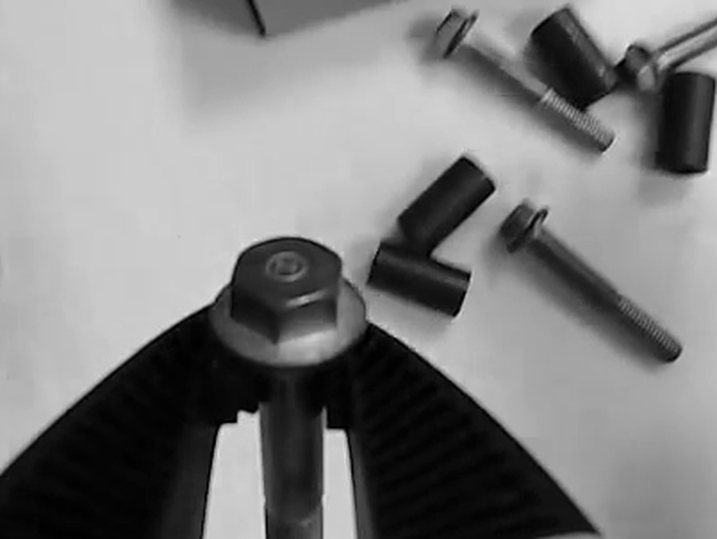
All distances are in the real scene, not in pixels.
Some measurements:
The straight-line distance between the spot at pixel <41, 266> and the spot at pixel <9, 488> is 21.2 centimetres.
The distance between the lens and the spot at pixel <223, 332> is 11.7 centimetres.
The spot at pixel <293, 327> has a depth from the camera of 11.4 centimetres.
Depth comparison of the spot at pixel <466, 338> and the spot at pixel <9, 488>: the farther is the spot at pixel <466, 338>.
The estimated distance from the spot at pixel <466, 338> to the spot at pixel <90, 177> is 14.5 centimetres.
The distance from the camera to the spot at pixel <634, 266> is 28.4 centimetres.
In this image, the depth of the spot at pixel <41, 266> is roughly 28.5 centimetres.
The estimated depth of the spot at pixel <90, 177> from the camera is 28.4 centimetres.
